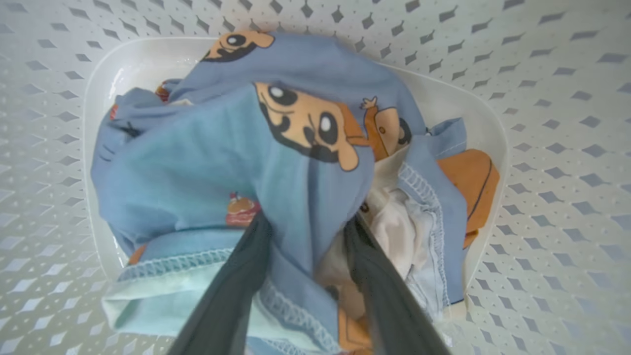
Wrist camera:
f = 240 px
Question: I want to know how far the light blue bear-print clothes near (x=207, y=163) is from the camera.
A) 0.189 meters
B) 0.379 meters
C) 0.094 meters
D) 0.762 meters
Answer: C)

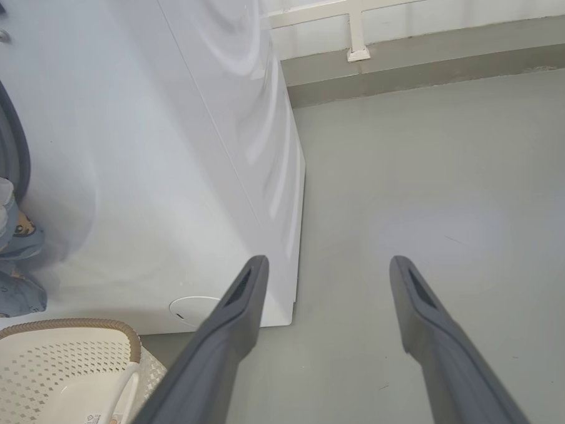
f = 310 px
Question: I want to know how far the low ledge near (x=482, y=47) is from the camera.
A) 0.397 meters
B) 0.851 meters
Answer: B)

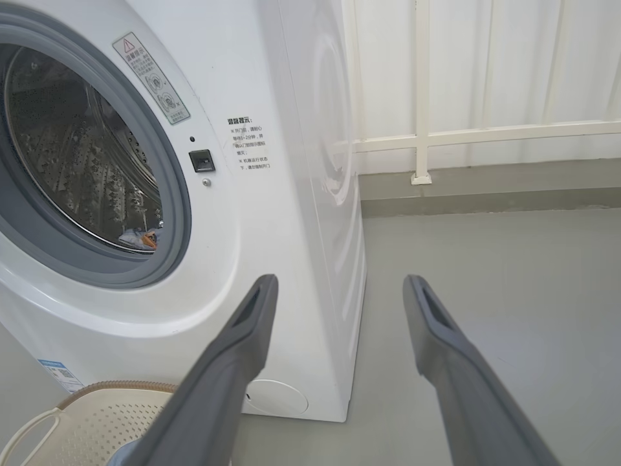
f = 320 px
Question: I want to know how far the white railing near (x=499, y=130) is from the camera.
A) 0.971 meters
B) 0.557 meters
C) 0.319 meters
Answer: A)

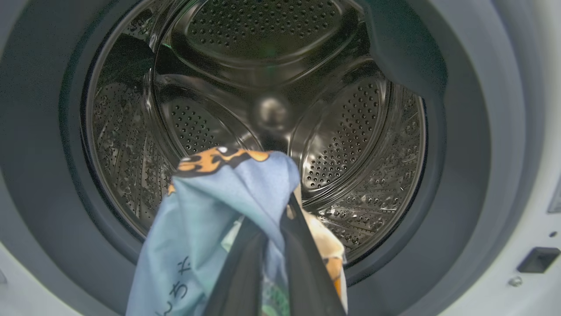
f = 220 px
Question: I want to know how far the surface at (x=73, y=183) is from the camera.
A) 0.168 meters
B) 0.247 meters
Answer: A)

